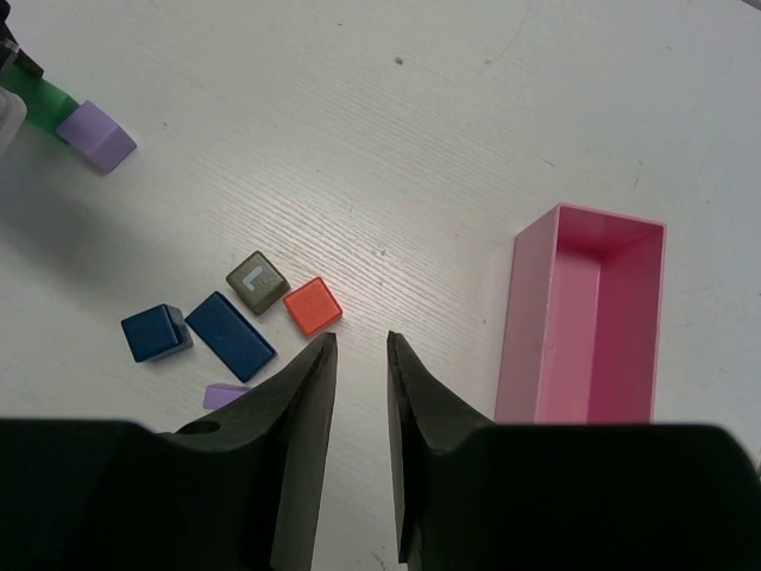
Swinging the camera left or right: which one points it more away from the pink tray at [579, 353]?
left
Does a leftward nudge carry the blue cube at [157, 333] toward the centre or away from the centre of the image?
away from the centre
